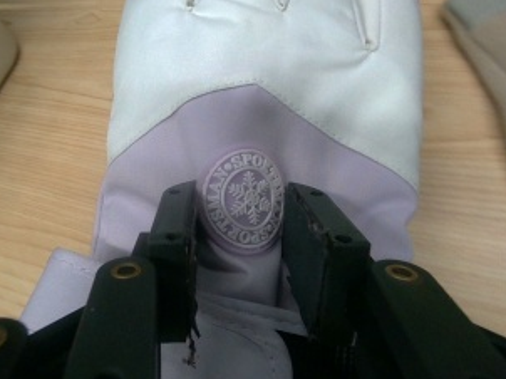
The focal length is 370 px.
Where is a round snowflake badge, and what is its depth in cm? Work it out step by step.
Pixel: (245, 198)
Edges: (242, 150), (242, 250)
Apparent size = 250 - 150 = 100 px
Physical size ≈ 2.7 cm
Depth = focal length × physical size / apparent size = 370 × 2.7 / 100 = 10.0 cm
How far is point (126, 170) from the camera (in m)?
0.109
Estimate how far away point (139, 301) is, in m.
0.062
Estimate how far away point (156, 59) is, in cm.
10.3
